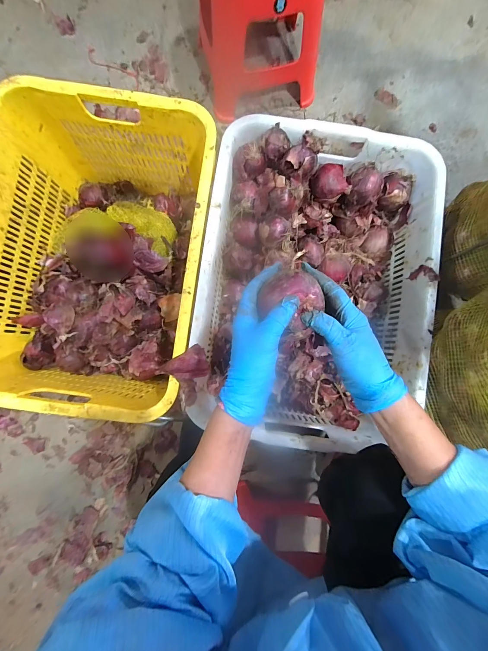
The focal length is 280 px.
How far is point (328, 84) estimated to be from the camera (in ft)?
2.84

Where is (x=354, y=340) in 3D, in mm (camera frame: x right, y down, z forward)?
(120, 16, 305)

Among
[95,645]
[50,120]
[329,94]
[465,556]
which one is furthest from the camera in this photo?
[329,94]

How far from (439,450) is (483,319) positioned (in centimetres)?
26.0

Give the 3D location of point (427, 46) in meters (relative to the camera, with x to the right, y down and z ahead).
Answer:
(0.588, -0.893, 0.900)

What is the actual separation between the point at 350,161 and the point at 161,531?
0.71 m

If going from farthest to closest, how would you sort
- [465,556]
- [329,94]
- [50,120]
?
[329,94], [50,120], [465,556]

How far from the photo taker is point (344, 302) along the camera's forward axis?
329 mm

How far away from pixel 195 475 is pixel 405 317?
51.0cm

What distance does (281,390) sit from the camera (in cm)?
63.4

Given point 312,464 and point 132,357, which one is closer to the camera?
point 132,357

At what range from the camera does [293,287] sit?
315 millimetres

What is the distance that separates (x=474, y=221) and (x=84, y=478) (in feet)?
3.76

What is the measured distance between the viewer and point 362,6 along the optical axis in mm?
886

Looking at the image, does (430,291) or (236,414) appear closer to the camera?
(236,414)

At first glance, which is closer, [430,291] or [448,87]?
[430,291]

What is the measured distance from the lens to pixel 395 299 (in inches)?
24.58

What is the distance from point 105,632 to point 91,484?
0.68 m

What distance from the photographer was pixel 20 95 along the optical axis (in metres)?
0.54

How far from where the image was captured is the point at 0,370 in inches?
23.15

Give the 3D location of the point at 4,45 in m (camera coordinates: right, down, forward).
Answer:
(-0.744, -0.869, 0.871)

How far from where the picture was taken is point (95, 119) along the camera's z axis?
0.59m

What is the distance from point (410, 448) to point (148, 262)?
637 millimetres
